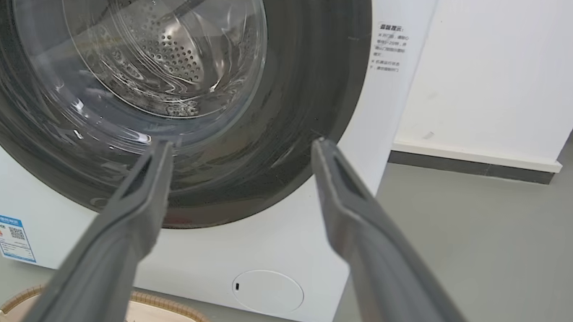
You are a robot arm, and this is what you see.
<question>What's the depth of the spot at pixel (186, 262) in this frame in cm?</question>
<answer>Around 56.0 cm.</answer>
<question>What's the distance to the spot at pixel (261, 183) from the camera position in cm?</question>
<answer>Around 41.1 cm.</answer>
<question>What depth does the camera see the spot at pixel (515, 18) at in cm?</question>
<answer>Around 86.8 cm.</answer>
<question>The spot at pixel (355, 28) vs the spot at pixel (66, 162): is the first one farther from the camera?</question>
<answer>No.</answer>
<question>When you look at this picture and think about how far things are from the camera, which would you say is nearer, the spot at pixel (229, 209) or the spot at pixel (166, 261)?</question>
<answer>The spot at pixel (229, 209).</answer>
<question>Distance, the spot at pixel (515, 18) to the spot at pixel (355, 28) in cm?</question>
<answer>Around 76.3 cm.</answer>
